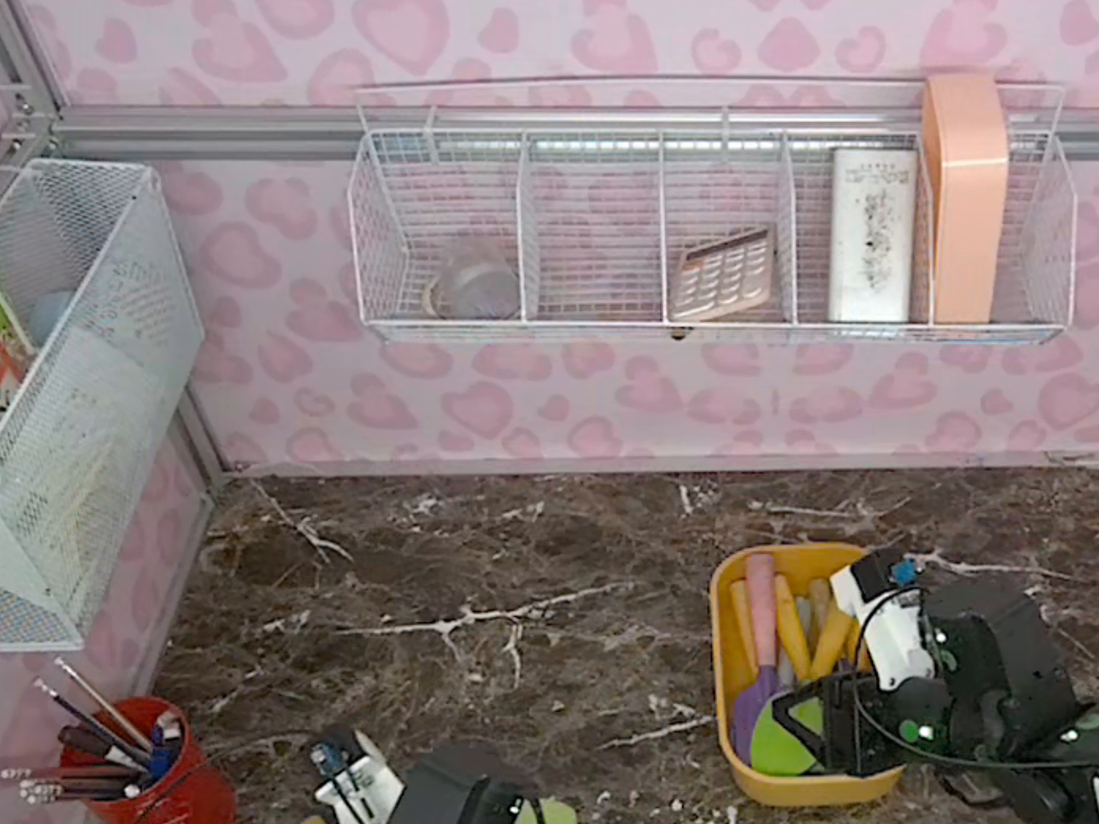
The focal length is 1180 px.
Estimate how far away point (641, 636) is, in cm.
109.7
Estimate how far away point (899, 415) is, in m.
1.231
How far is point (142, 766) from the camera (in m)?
0.922
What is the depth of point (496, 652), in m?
1.093
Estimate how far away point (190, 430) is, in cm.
121.3
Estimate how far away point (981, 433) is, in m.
1.255
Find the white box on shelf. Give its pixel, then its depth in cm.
(872, 191), 93.6 cm
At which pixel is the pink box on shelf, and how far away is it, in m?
(970, 142), 0.828 m
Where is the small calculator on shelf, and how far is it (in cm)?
(731, 272), 96.0 cm
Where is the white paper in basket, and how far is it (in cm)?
(78, 411), 87.1 cm
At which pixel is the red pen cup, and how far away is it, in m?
(166, 801), 0.891 m
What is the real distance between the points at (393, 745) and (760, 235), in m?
0.540
